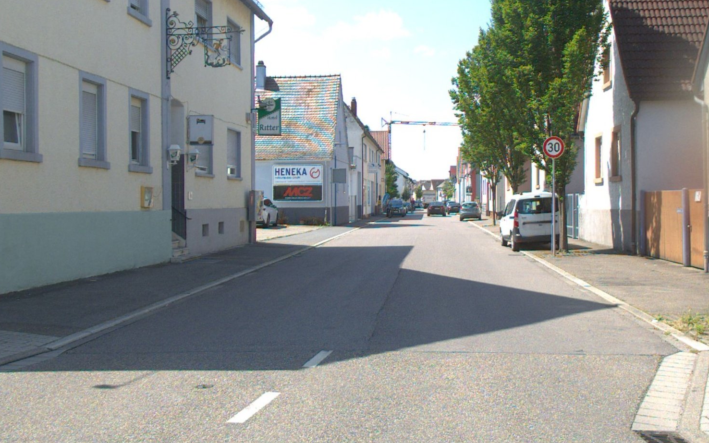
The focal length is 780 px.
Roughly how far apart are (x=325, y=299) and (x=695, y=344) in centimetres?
583

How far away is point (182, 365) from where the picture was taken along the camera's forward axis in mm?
7699

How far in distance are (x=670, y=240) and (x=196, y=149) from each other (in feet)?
41.3

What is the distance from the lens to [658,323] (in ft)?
32.4

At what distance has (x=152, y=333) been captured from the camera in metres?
9.75

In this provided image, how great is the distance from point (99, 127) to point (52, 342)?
809 cm

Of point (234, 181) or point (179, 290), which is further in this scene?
point (234, 181)

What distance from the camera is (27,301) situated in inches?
479

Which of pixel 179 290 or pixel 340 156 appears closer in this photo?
pixel 179 290

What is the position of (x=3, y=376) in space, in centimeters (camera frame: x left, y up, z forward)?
(336, -141, 754)

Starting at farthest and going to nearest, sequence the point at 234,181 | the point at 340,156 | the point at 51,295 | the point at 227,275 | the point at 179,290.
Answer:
the point at 340,156 > the point at 234,181 > the point at 227,275 > the point at 179,290 > the point at 51,295

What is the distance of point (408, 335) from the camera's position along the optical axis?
9093 millimetres

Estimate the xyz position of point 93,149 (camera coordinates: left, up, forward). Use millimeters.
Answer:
(5388, 1407, 16075)

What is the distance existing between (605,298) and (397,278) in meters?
4.50

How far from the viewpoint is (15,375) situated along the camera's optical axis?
24.5ft

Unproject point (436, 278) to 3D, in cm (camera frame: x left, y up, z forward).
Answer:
(-166, -110, 1569)

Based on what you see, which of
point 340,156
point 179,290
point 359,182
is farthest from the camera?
point 359,182

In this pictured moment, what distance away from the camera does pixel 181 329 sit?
389 inches

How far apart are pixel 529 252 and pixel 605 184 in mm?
4245

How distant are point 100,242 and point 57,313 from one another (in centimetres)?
495

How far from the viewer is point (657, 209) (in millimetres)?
20178

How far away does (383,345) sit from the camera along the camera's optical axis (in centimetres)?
847

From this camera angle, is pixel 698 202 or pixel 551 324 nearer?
pixel 551 324
